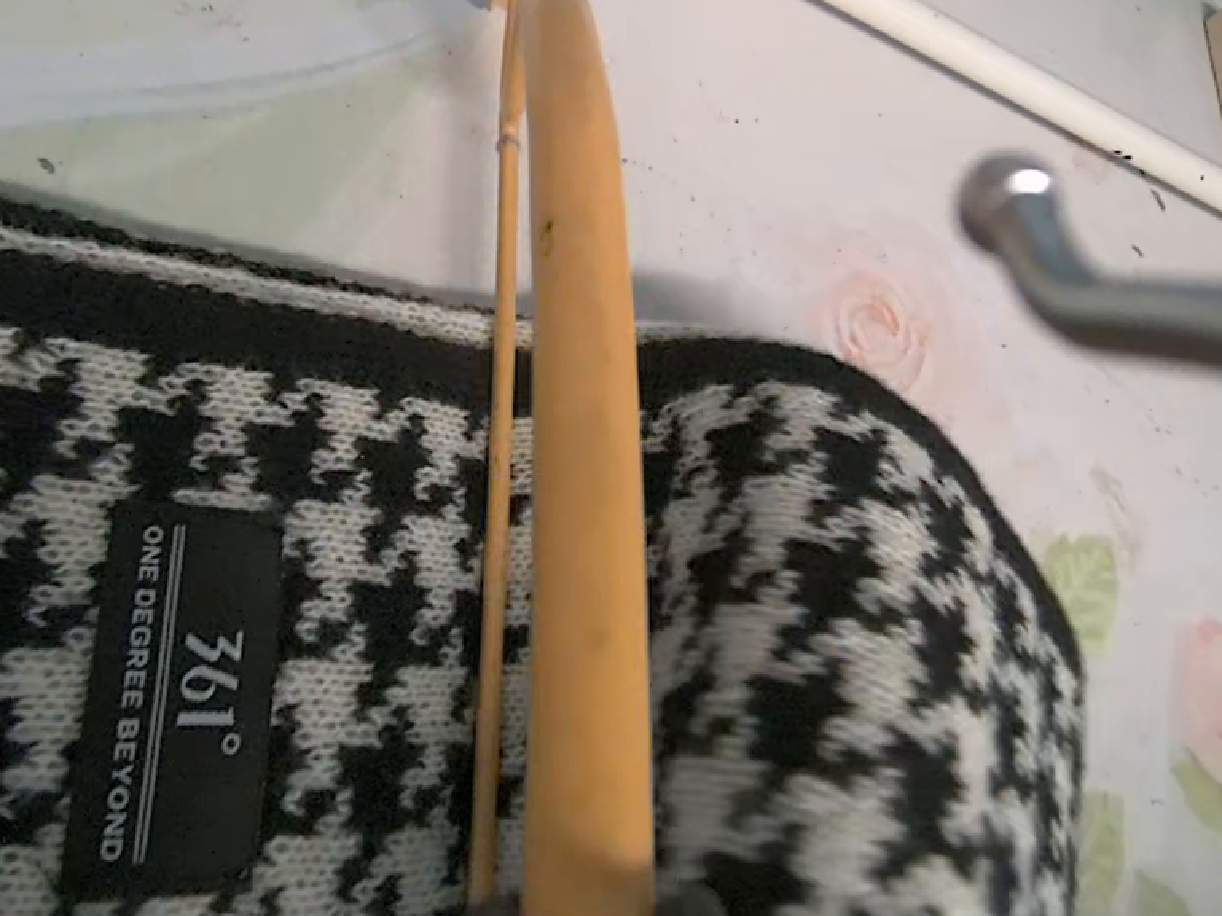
The real width of the little dark label is roughly 0.027 meters.
